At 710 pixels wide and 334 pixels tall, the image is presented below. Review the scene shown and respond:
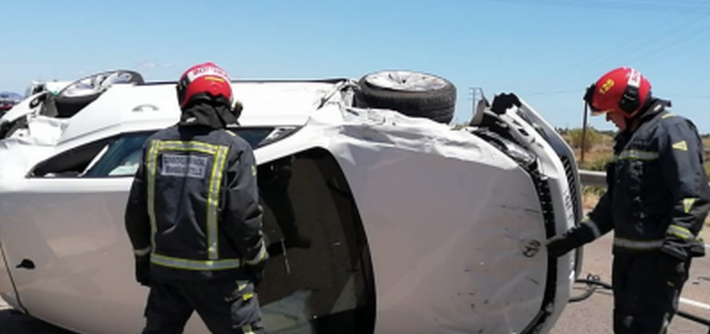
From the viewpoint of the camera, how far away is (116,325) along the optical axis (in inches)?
193

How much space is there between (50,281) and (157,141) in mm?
1631

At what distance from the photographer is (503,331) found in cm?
457

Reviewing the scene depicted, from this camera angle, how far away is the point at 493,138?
4.48m

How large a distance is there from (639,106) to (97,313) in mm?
3349

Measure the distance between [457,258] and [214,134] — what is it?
1501mm

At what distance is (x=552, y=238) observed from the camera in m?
4.32

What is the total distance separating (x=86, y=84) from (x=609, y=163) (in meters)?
4.28

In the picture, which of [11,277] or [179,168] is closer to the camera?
[179,168]

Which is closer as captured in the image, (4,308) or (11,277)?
(11,277)

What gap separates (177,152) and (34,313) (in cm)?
212

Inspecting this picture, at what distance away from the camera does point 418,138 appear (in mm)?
4257

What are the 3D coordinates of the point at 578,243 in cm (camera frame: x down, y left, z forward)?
(40, -118, 424)

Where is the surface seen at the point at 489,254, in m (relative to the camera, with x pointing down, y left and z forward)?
(0.48, -0.73, 4.38)

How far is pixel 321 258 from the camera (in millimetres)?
4730

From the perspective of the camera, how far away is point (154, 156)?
3.78 meters

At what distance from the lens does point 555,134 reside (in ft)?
15.4

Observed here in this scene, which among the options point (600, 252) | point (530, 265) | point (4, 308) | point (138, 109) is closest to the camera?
point (530, 265)

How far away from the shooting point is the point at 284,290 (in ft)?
15.6

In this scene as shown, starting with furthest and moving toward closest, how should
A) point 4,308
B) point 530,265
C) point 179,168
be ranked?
point 4,308
point 530,265
point 179,168

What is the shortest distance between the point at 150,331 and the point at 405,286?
1411 mm

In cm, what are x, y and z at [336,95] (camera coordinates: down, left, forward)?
(-46, 12, 524)

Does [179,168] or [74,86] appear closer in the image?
[179,168]
